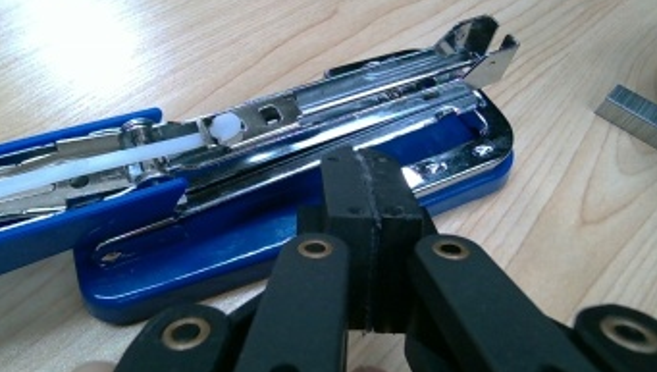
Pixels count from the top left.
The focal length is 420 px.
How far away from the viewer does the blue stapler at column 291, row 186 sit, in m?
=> Approximately 0.111 m.
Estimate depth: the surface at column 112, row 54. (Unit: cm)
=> The depth is 15.8 cm.
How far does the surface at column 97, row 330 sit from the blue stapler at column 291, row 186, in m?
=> Looks like 0.060 m.
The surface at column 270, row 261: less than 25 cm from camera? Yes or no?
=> yes
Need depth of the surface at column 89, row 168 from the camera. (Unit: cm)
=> That's 9.1 cm.
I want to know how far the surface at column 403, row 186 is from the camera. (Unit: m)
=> 0.084 m, roughly.
